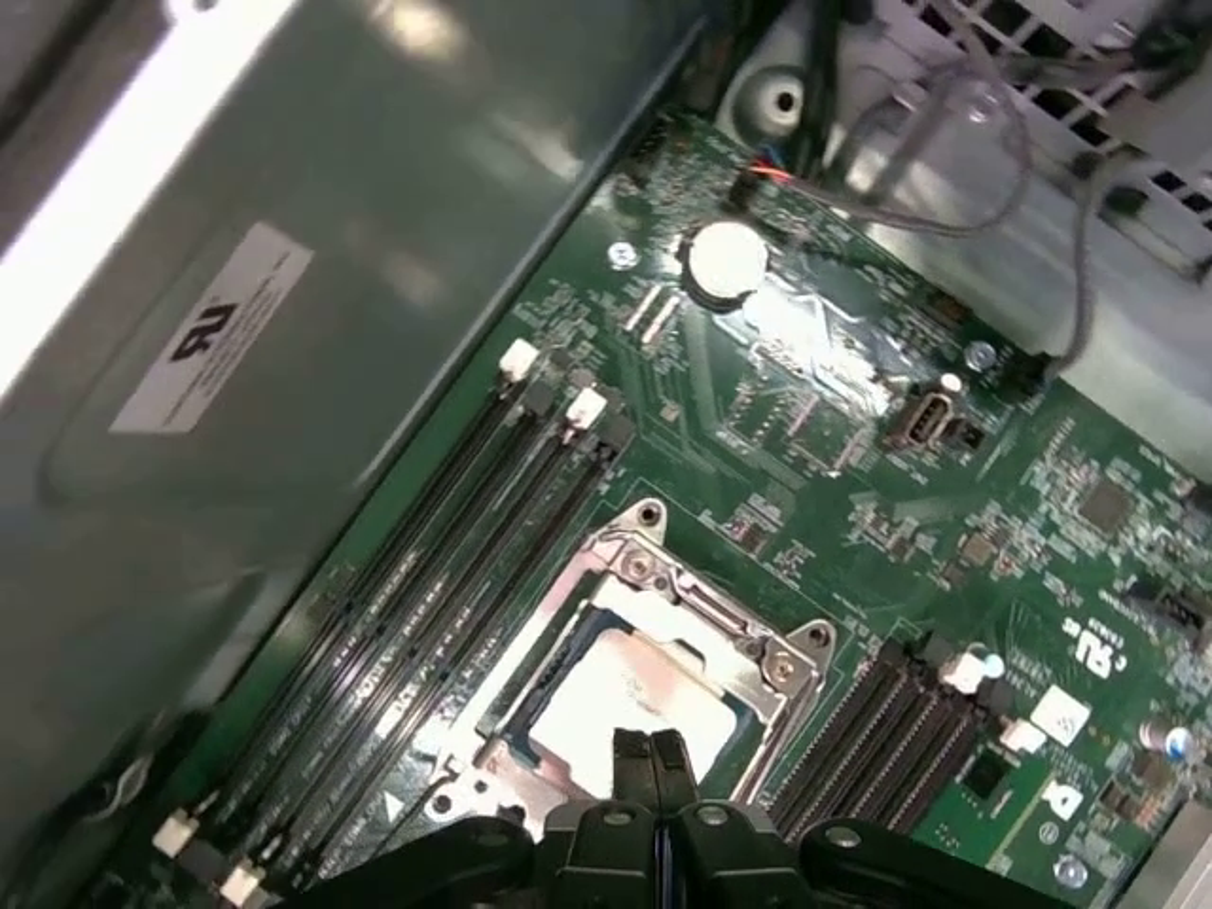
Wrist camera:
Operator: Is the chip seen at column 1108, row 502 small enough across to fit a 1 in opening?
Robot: Yes
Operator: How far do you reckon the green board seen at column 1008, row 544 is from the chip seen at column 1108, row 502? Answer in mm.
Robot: 30 mm
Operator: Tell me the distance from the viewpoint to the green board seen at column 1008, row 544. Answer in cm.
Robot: 20.2 cm
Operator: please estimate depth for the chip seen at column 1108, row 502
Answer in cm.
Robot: 20.2 cm
